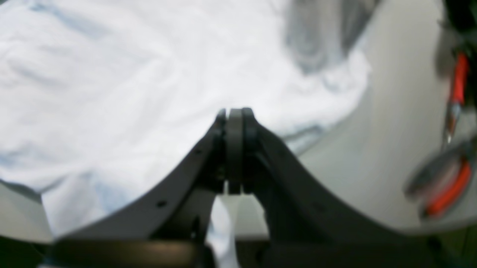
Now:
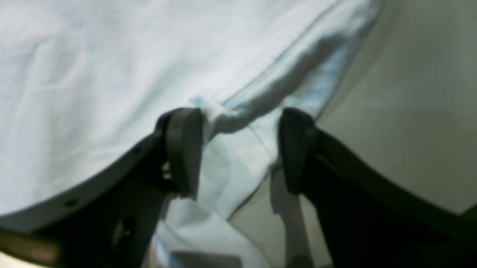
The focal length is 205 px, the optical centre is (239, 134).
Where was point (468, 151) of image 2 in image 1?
[353, 201]
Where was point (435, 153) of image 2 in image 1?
[337, 196]
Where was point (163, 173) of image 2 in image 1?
on the gripper
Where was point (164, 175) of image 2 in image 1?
on the gripper
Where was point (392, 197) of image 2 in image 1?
on the gripper
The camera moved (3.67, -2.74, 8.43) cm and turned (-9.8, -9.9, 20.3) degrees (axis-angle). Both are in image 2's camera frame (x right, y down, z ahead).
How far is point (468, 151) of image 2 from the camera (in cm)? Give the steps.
In image 1: (353, 201)
Lens distortion: too large to triangulate
Depth ≈ 12.1 cm
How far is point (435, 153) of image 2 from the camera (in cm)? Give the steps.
In image 1: (337, 196)
Lens distortion: small
Without the rotation = (337, 196) rotated by (9.8, 9.9, -20.3) degrees = (393, 118)
Shift in x = 393 − 435 = -42 px
Pixels from centre = 393 − 239 = 154 px
Depth = (focal length × move right − pixels from centre × move ahead) ÷ shift = (205 × 3.67 − 154 × 8.43) ÷ (-42) = (752.35 − 1298.22) ÷ (-42) = -545.87 ÷ (-42) = 13.0 cm
